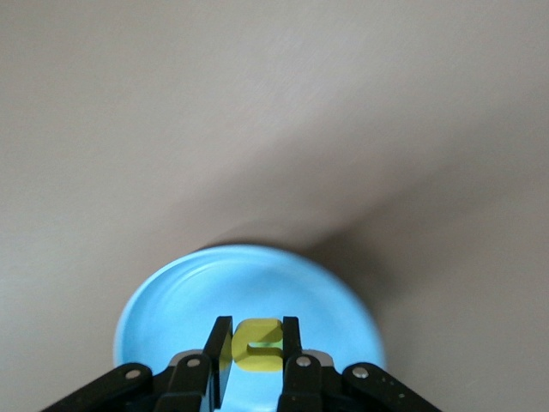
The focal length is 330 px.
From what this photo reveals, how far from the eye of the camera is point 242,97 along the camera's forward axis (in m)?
0.220

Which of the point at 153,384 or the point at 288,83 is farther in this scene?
the point at 288,83

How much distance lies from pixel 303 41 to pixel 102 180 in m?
0.170

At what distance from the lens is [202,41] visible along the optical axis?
0.213 meters

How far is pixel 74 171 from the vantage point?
0.791ft

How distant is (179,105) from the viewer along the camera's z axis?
0.224 meters

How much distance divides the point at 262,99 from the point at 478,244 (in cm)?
17.9

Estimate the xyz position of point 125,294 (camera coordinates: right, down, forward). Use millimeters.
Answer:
(-120, 68, 263)

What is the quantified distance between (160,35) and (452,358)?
312mm

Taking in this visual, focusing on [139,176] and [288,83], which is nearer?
[288,83]

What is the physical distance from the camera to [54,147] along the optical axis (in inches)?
9.36

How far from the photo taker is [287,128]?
0.728 feet

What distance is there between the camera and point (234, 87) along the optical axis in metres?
0.218

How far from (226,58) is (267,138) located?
0.188 ft

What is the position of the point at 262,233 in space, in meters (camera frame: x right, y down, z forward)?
(-0.011, 0.017, 0.241)

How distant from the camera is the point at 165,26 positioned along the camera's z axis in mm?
212

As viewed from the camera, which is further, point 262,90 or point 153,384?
point 262,90

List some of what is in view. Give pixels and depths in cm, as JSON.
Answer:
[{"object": "small yellow letter", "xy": [258, 346], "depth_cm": 14.5}]
